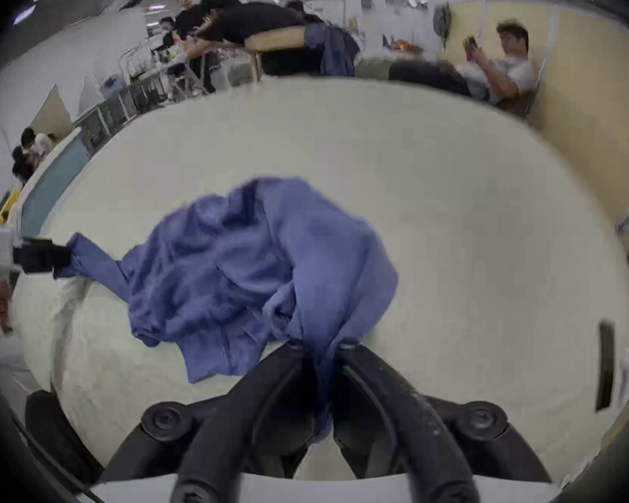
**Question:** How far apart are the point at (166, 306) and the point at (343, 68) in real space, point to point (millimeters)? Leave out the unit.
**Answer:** 1175

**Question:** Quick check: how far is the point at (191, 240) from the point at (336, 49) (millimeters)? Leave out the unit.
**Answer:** 1116

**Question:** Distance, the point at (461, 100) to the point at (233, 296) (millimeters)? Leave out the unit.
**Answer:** 1053

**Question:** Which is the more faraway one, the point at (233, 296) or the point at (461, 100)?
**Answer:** point at (461, 100)

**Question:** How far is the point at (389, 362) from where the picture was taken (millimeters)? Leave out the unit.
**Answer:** 172

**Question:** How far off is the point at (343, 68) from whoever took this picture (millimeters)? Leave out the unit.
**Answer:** 805

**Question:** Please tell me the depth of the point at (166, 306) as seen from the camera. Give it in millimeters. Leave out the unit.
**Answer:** 169

